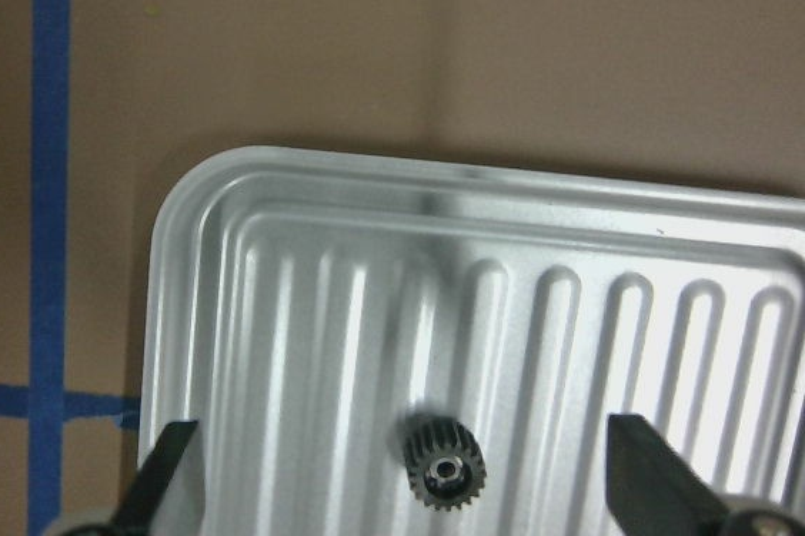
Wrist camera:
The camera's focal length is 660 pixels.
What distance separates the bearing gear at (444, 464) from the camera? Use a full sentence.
Seen from the camera, the bearing gear at (444, 464) lies at a depth of 188 mm.
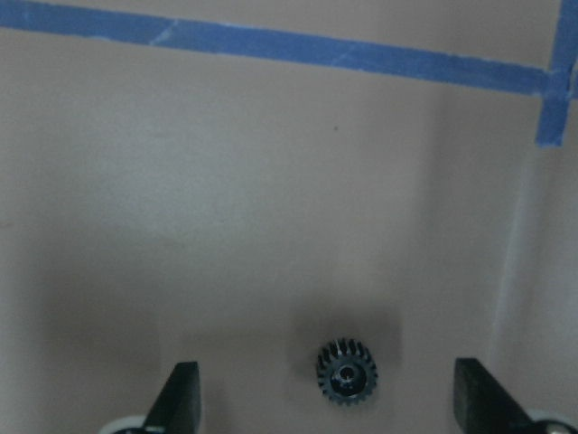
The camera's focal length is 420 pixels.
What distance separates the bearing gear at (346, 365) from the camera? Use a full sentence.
Seen from the camera, the bearing gear at (346, 365) lies at a depth of 152 mm.
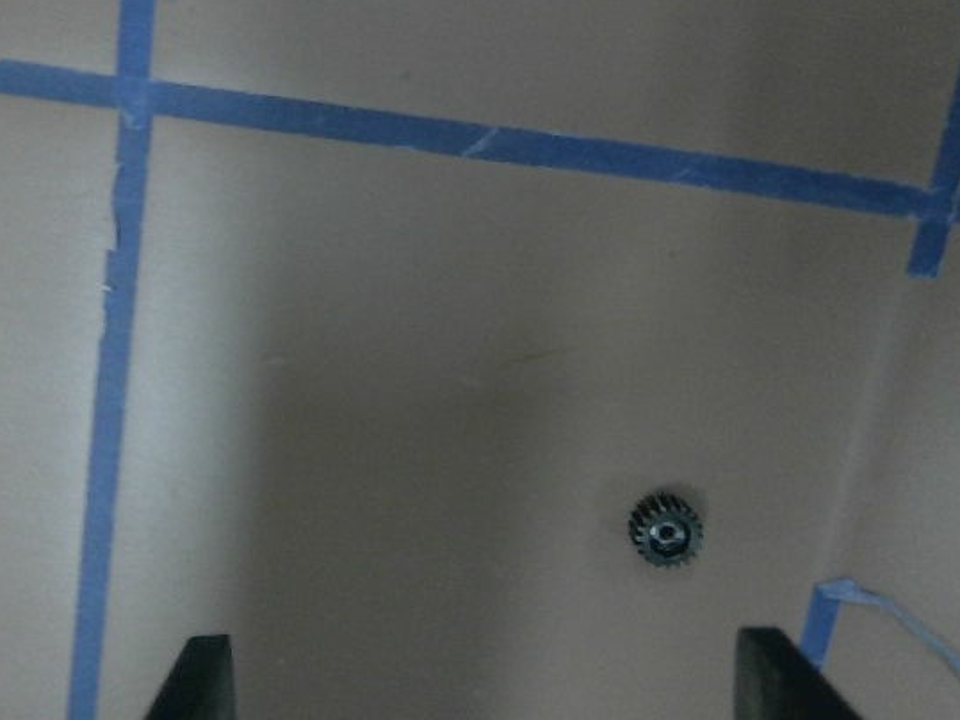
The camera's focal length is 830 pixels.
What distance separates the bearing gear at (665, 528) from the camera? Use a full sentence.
Seen from the camera, the bearing gear at (665, 528) lies at a depth of 265 mm.
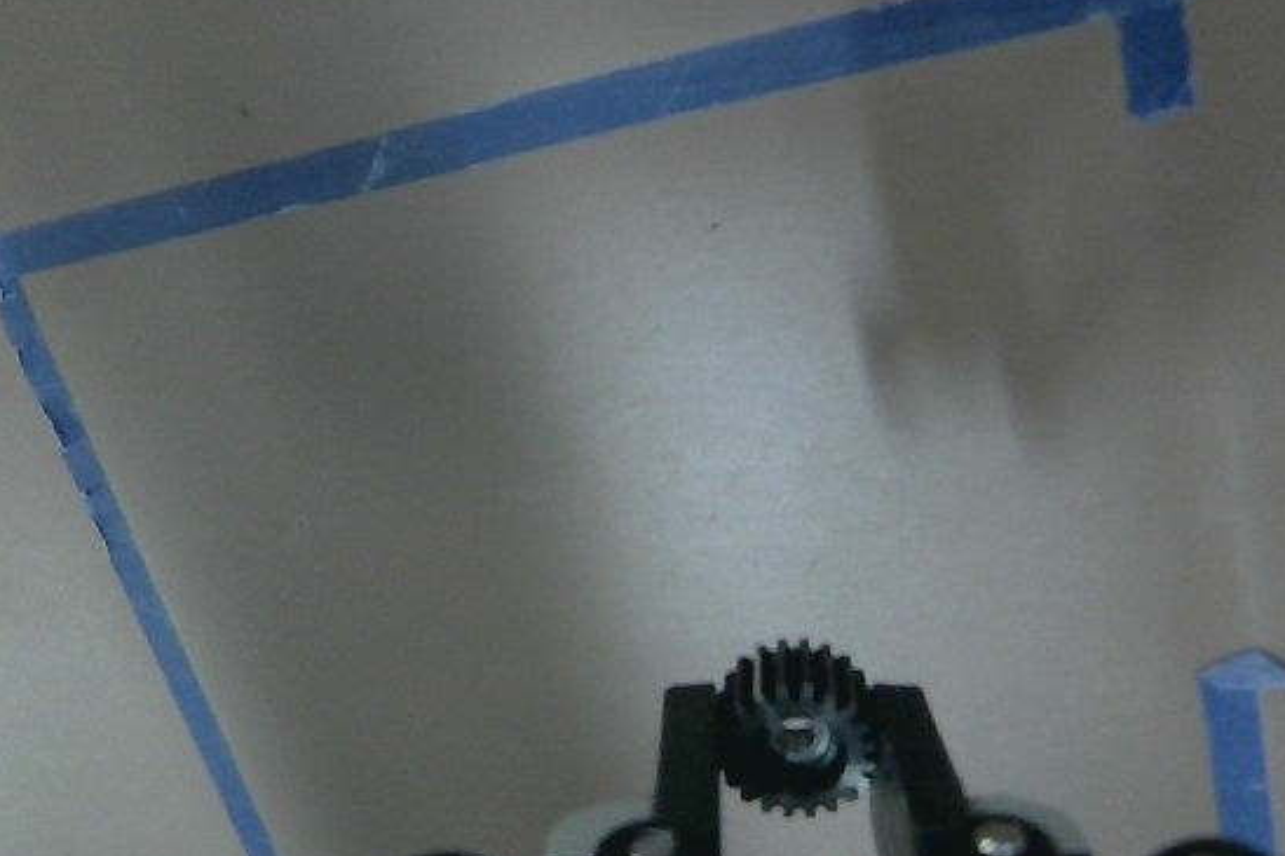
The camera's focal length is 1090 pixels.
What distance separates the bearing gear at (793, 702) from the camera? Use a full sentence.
Seen from the camera, the bearing gear at (793, 702) lies at a depth of 142 mm.
